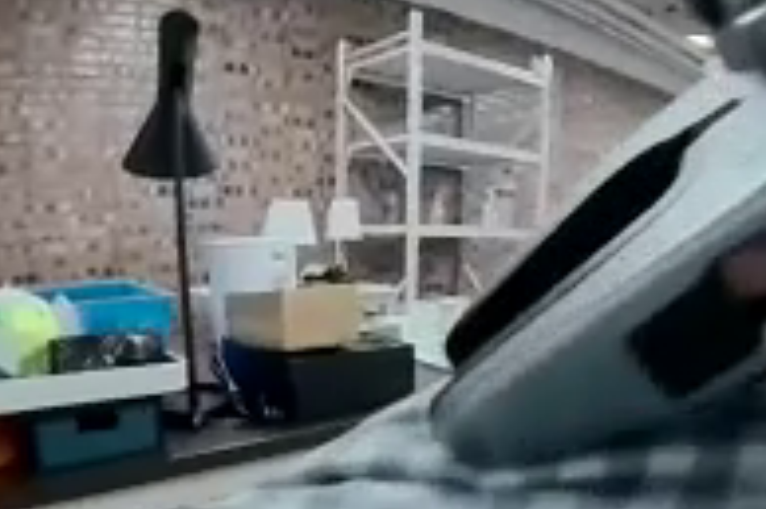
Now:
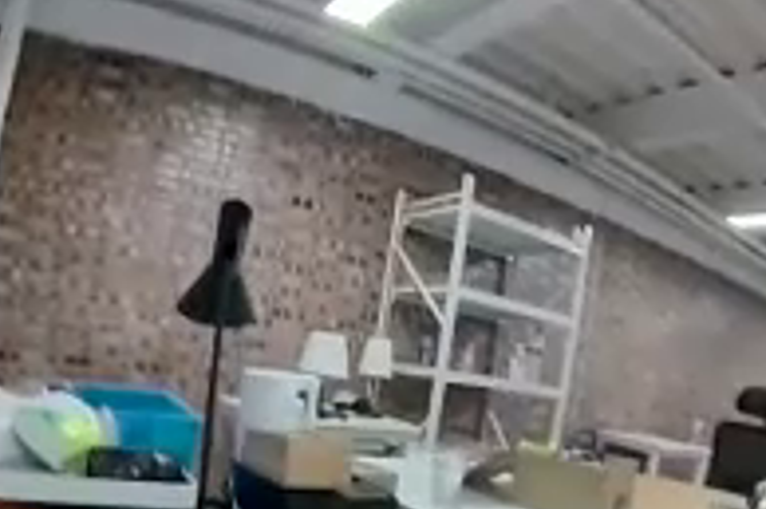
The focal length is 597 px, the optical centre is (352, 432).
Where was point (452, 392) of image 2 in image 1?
[425, 247]
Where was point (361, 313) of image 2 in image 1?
[316, 178]
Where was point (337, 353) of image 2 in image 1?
[301, 218]
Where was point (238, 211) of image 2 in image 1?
[184, 24]
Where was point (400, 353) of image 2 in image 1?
[366, 213]
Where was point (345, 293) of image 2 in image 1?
[296, 160]
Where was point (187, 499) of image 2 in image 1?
[176, 381]
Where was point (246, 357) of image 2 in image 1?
[205, 242]
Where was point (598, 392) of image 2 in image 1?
hidden
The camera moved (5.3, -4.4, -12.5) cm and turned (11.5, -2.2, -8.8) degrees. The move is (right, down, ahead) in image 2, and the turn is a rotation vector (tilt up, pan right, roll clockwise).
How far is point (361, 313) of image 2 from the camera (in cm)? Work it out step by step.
Same point in image 1: (316, 178)
Lens distortion: too large to triangulate
Depth by eye: about 336.3 cm
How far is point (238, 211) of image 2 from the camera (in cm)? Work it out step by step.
Same point in image 1: (184, 24)
Lens distortion: too large to triangulate
Depth by eye: about 78.4 cm
